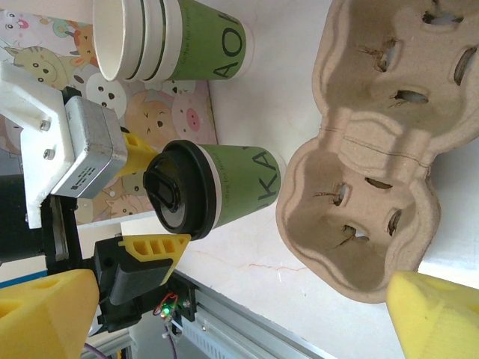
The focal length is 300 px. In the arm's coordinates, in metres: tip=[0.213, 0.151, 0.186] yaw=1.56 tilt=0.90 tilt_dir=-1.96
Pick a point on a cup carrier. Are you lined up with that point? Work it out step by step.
Cup carrier: at (359, 187)
Going straight down, the gripper lands at: (408, 209)
Gap right in the picture ≈ -0.047 m
Gap up in the picture ≈ 0.003 m
Picture right, in the arm's axes = (cos(yaw), sin(yaw)) = (cos(1.56), sin(1.56)) = (0.011, 1.000)
Picture up, in the arm's axes = (-sin(yaw), cos(yaw)) = (-1.000, 0.011)
Move = gap right × picture right + gap up × picture up = -0.047 × (0.011, 1.000) + 0.003 × (-1.000, 0.011) = (-0.004, -0.047) m
New position = tip + move = (0.213, 0.151) + (-0.004, -0.047) = (0.209, 0.104) m
Distance to move = √((-0.004)² + (-0.047)²) = 0.047 m
Lined up (within 0.02 m)? 0.047 ≥ 0.02, so no
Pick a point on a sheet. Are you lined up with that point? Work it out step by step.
Sheet: at (165, 112)
Going straight down, the gripper lands at: (408, 209)
Gap right in the picture ≈ -0.251 m
Gap up in the picture ≈ 0.067 m
Picture right, in the arm's axes = (cos(yaw), sin(yaw)) = (cos(1.56), sin(1.56)) = (0.011, 1.000)
Picture up, in the arm's axes = (-sin(yaw), cos(yaw)) = (-1.000, 0.011)
Move = gap right × picture right + gap up × picture up = -0.251 × (0.011, 1.000) + 0.067 × (-1.000, 0.011) = (-0.070, -0.250) m
New position = tip + move = (0.213, 0.151) + (-0.070, -0.250) = (0.143, -0.099) m
Distance to move = √((-0.070)² + (-0.250)²) = 0.260 m
Lined up (within 0.02 m)? 0.260 ≥ 0.02, so no
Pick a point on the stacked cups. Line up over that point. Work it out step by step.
Stacked cups: at (179, 37)
Going straight down, the gripper lands at: (408, 209)
Gap right in the picture ≈ -0.173 m
Gap up in the picture ≈ 0.126 m
Picture right, in the arm's axes = (cos(yaw), sin(yaw)) = (cos(1.56), sin(1.56)) = (0.011, 1.000)
Picture up, in the arm's axes = (-sin(yaw), cos(yaw)) = (-1.000, 0.011)
Move = gap right × picture right + gap up × picture up = -0.173 × (0.011, 1.000) + 0.126 × (-1.000, 0.011) = (-0.128, -0.172) m
New position = tip + move = (0.213, 0.151) + (-0.128, -0.172) = (0.085, -0.021) m
Distance to move = √((-0.128)² + (-0.172)²) = 0.214 m
Lined up already (within 0.02 m)? 0.214 ≥ 0.02, so no
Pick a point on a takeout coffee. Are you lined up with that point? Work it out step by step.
Takeout coffee: at (224, 187)
Going straight down, the gripper lands at: (408, 209)
Gap right in the picture ≈ -0.116 m
Gap up in the picture ≈ 0.004 m
Picture right, in the arm's axes = (cos(yaw), sin(yaw)) = (cos(1.56), sin(1.56)) = (0.011, 1.000)
Picture up, in the arm's axes = (-sin(yaw), cos(yaw)) = (-1.000, 0.011)
Move = gap right × picture right + gap up × picture up = -0.116 × (0.011, 1.000) + 0.004 × (-1.000, 0.011) = (-0.005, -0.116) m
New position = tip + move = (0.213, 0.151) + (-0.005, -0.116) = (0.208, 0.035) m
Distance to move = √((-0.005)² + (-0.116)²) = 0.116 m
Lined up (within 0.02 m)? 0.116 ≥ 0.02, so no
